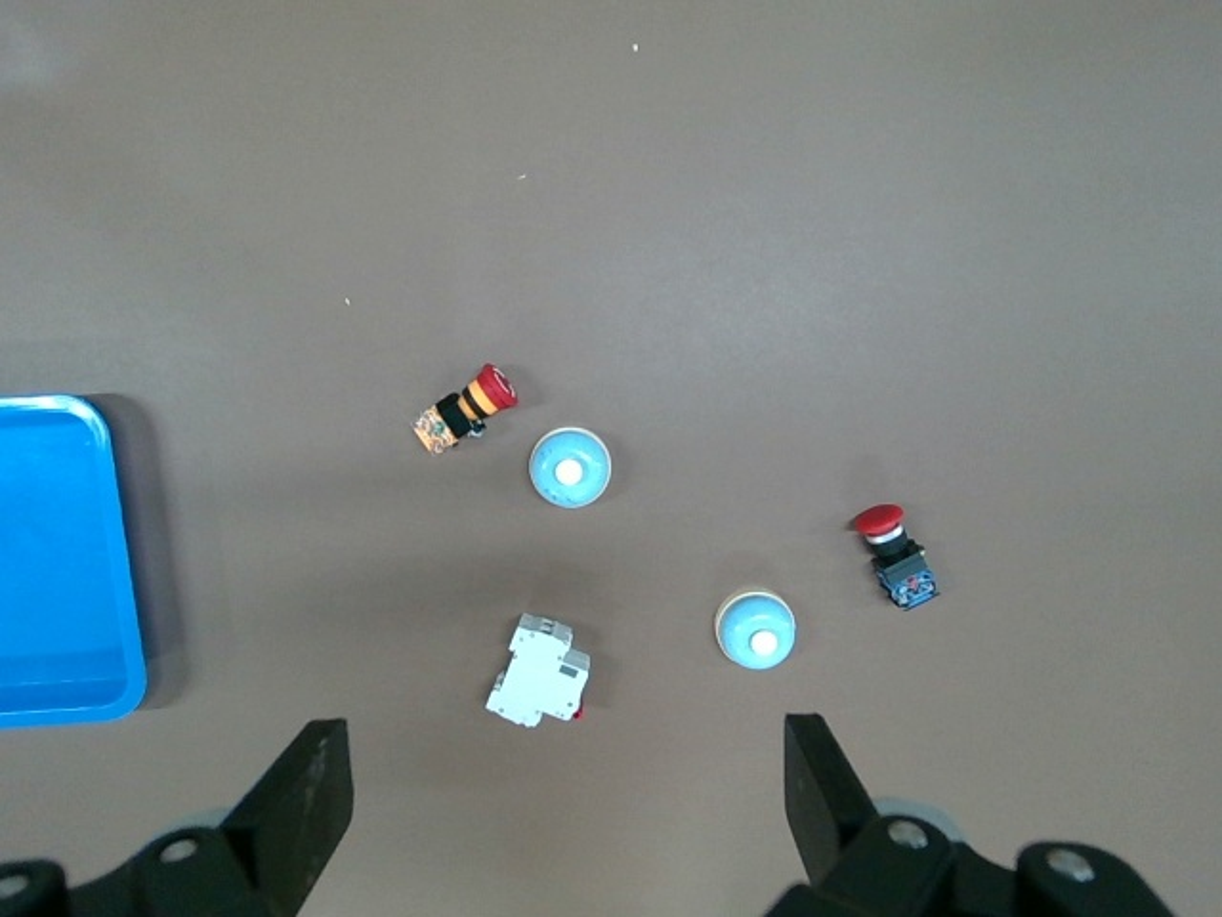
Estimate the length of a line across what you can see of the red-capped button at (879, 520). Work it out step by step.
Real span ≈ 3.6 cm
Opposite edges: (859, 530), (902, 509)
Span in the image = sqrt((902 - 859)^2 + (530 - 509)^2) = 48 px
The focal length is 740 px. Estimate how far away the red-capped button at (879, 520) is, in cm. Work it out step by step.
Depth = focal length * real span / span in the image = 740 * 3.6 / 48 = 55.5 cm
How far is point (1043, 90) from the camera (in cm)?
54.7
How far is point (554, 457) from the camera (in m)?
0.56
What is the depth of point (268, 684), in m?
0.62
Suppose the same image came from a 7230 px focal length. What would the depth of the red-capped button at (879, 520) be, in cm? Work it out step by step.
Depth = focal length * real span / span in the image = 7230 * 3.6 / 48 = 542.2 cm
